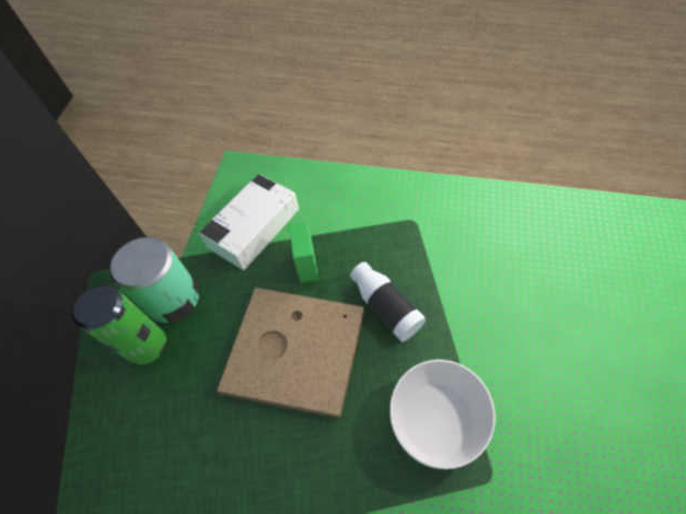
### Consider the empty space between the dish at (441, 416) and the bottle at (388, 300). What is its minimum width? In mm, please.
about 48 millimetres

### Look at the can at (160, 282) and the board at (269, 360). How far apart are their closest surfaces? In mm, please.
about 77 millimetres

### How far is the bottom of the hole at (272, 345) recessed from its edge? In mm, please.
about 7 millimetres

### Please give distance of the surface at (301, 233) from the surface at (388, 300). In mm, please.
about 150 millimetres

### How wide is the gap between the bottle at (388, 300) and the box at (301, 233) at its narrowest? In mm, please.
about 48 millimetres

